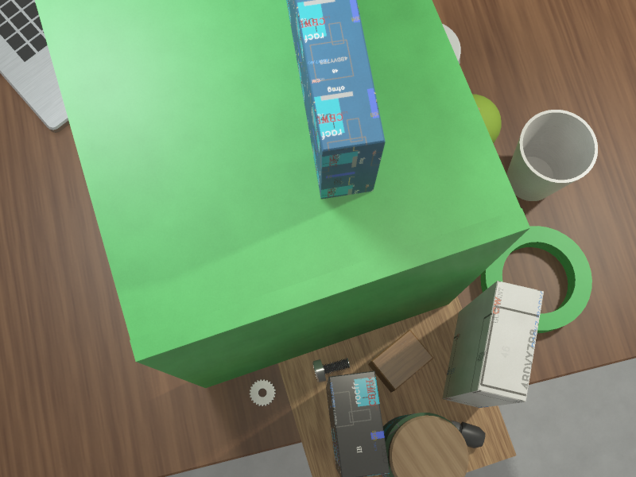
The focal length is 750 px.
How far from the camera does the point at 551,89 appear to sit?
85.8 centimetres

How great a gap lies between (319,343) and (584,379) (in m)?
0.986

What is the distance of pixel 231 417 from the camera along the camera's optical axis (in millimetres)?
766

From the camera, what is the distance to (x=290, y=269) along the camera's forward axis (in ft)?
1.595

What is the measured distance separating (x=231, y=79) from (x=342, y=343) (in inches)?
13.98

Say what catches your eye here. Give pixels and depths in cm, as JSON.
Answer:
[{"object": "cup", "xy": [551, 154], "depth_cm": 81.5}, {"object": "bolt", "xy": [328, 368], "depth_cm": 76.3}]

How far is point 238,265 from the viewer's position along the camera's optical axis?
1.597 feet

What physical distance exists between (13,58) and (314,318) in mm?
524

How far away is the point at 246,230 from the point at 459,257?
14.7 cm

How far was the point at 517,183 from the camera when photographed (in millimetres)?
791

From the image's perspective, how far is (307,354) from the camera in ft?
2.565

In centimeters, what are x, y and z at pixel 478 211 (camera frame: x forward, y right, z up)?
(49.6, 10.6, 1.8)

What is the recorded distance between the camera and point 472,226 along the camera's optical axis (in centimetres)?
49.3

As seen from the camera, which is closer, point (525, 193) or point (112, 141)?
point (112, 141)

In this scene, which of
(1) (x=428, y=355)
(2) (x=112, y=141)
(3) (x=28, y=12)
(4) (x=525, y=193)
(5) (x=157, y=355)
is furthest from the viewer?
(3) (x=28, y=12)

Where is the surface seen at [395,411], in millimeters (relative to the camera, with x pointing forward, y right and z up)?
(768, 79, -177)

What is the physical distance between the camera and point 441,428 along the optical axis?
62.9 centimetres

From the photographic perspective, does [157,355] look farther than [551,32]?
No
